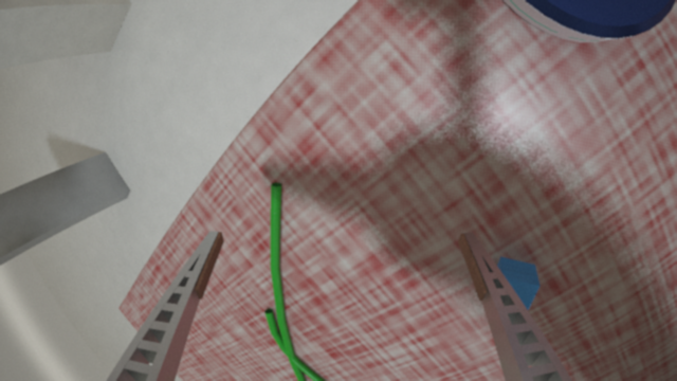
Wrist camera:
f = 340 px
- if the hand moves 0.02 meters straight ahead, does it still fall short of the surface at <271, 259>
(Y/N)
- Y
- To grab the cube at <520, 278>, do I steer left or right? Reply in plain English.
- The lateral correction needed for the cube at <520, 278> is to the right.
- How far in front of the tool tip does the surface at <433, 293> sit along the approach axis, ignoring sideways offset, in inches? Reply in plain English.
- The approach-axis offset between the TCP and the surface at <433, 293> is 0.5 inches.
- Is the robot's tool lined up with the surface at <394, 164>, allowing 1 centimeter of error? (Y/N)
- N
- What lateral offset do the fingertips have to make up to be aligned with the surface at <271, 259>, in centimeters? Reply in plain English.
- Compared with the fingertips, the surface at <271, 259> sits off to the side by 4.3 centimeters left.
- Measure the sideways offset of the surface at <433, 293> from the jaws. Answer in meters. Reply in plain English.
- Measured sideways from the fingers, the position of the surface at <433, 293> is 0.051 meters right.
